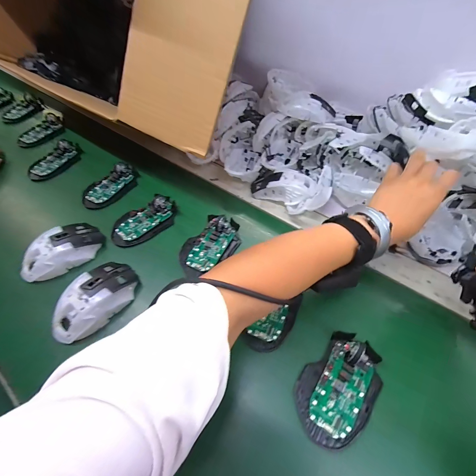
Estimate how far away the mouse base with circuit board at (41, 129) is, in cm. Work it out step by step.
Endpoints: (21, 147), (60, 114)
True size ≈ 11.3 cm
Size in pixels = sqrt((60 - 21)^2 + (147 - 114)^2) = 51 px
Focal length ≈ 250 px
Distance from the camera = focal length * true size / size in pixels = 250 * 11.3 / 51 = 55.4 cm
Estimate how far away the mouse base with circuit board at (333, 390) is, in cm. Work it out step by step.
Endpoints: (338, 330), (338, 449)
True size ≈ 12.6 cm
Size in pixels = 449 - 330 = 119 px
Distance from the camera = focal length * true size / size in pixels = 250 * 12.6 / 119 = 26.5 cm
